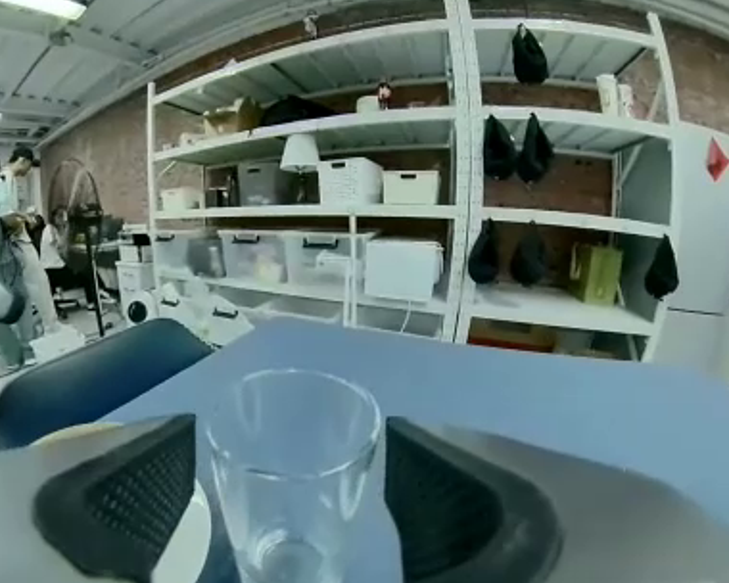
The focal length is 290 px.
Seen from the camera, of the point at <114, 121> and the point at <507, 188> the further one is the point at <114, 121>.
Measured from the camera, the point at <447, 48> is 120 centimetres away.
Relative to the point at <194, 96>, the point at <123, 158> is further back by 79 centimetres.
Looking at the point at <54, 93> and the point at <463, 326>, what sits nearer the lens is the point at <463, 326>.
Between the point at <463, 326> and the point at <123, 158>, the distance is 348 centimetres.
